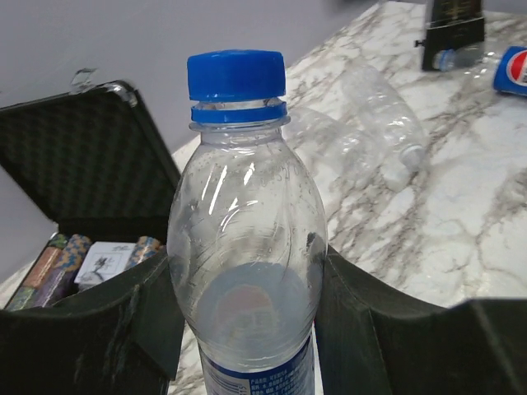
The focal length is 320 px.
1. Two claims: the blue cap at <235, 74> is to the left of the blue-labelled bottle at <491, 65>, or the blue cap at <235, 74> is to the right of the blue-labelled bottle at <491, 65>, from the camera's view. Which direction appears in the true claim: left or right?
left
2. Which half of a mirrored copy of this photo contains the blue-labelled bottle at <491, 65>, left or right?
left
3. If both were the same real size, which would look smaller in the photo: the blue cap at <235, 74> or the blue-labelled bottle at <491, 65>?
the blue-labelled bottle
